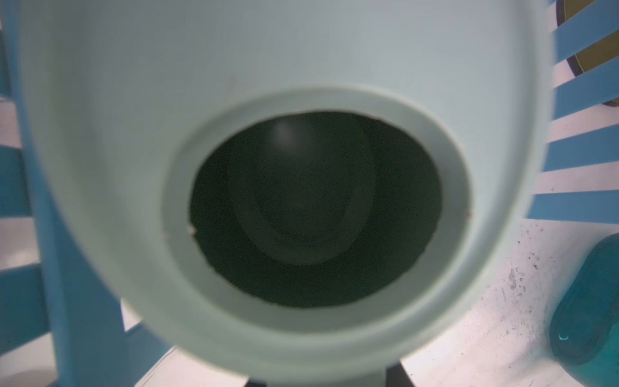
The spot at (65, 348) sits 6.4 centimeters from the camera.
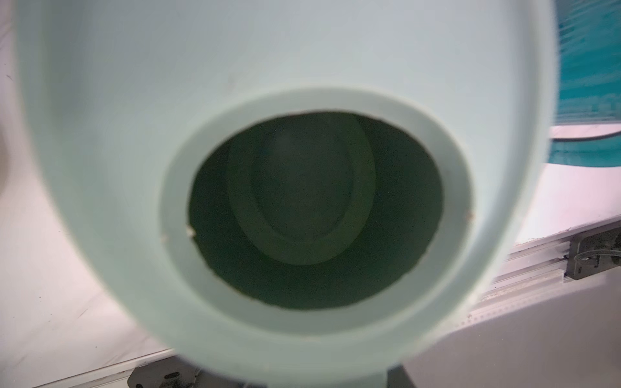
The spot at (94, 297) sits 21.9 centimeters from the camera.
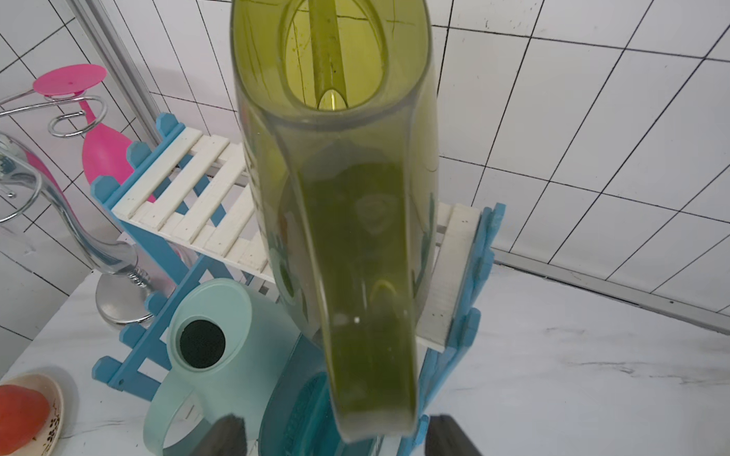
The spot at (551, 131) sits 41.0 centimeters from the camera.
